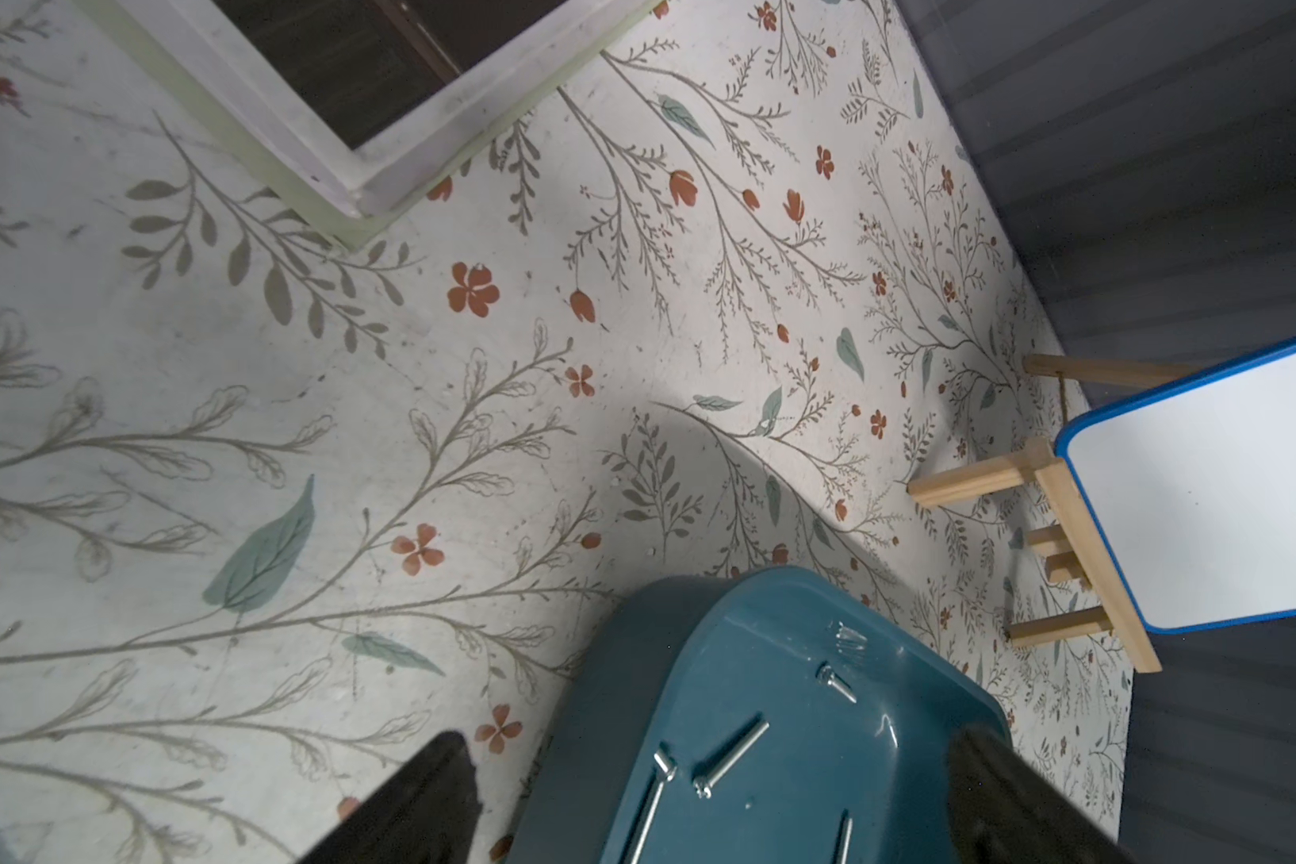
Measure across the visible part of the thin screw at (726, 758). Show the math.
Real size ~ 4.0 cm
Endpoints: (697, 793), (760, 719)
Size in pixels = sqrt((760 - 697)**2 + (793 - 719)**2) = 97 px
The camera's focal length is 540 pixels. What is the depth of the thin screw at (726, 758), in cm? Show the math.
Depth = focal length * real size / size in pixels = 540 * 4.0 / 97 = 22.3 cm
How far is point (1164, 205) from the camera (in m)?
0.421
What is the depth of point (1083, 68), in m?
0.371
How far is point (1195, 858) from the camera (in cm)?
57.2
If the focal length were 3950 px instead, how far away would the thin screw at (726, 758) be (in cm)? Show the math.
Depth = focal length * real size / size in pixels = 3950 * 4.0 / 97 = 162.9 cm
